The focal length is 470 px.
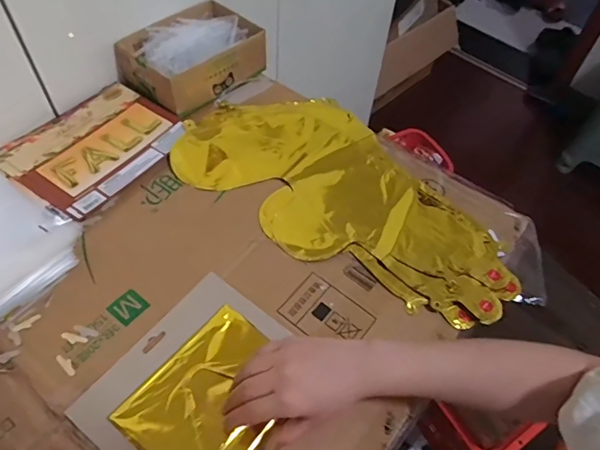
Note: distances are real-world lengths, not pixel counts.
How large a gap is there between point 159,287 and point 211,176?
0.564ft

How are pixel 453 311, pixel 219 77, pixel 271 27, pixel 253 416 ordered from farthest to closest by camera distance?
1. pixel 271 27
2. pixel 219 77
3. pixel 453 311
4. pixel 253 416

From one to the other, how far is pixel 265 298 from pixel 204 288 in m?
0.069

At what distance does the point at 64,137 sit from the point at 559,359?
2.094 feet

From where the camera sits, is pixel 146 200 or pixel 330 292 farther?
pixel 146 200

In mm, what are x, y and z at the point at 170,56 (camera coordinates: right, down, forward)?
(-188, -245, 682)

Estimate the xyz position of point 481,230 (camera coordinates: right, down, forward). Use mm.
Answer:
(237, 7, 603)

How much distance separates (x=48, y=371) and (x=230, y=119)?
393 mm

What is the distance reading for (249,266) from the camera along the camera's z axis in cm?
54.2

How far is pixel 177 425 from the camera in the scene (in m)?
0.429

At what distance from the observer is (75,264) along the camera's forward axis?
0.529 metres

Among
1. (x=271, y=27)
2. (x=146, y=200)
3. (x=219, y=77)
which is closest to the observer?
(x=146, y=200)

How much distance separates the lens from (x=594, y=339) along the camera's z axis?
31.79 inches

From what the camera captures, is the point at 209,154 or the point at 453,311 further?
the point at 209,154

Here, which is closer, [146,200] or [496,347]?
[496,347]

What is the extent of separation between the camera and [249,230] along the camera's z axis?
56.5cm

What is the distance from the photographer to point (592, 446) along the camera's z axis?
1.072 ft

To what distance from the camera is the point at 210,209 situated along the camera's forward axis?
1.897 ft

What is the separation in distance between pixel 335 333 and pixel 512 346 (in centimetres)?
17.5

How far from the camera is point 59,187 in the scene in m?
0.584

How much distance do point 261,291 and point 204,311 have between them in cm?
6.6

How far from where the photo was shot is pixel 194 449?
42.3cm

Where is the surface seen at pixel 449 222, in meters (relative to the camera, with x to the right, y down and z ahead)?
(0.193, -0.003, 0.597)
